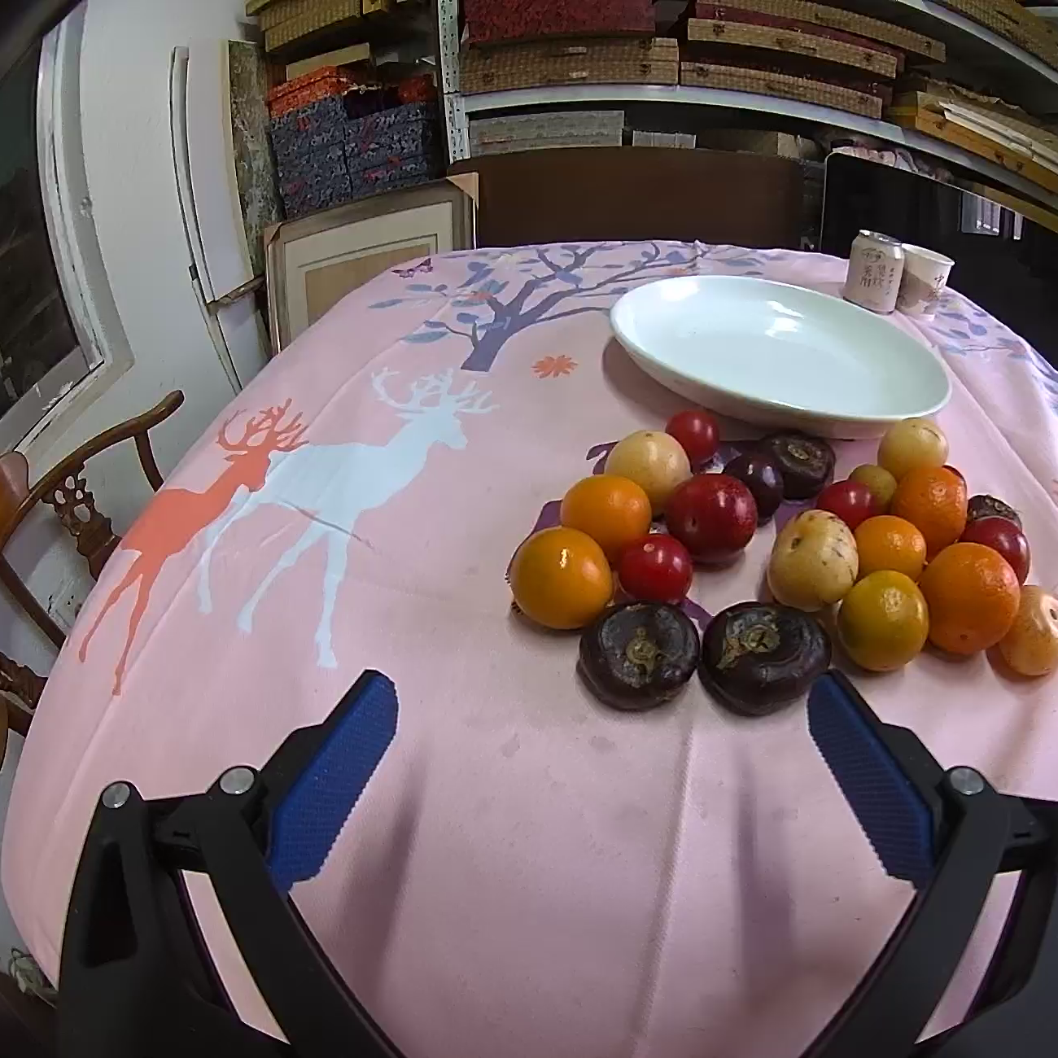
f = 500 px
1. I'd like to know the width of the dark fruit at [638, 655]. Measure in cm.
Roughly 4.1 cm.
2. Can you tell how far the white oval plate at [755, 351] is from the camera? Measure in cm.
Roughly 35.9 cm.
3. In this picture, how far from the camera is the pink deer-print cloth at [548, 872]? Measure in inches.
Roughly 5.0 in.
